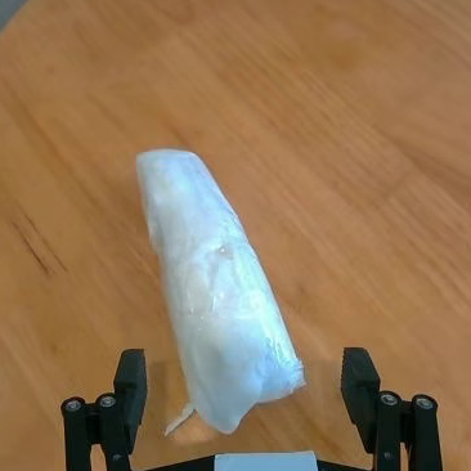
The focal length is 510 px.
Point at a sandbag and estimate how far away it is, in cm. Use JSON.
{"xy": [214, 278], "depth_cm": 20.8}
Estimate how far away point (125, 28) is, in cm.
32.9
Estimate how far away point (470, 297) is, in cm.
24.7
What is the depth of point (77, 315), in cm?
25.0
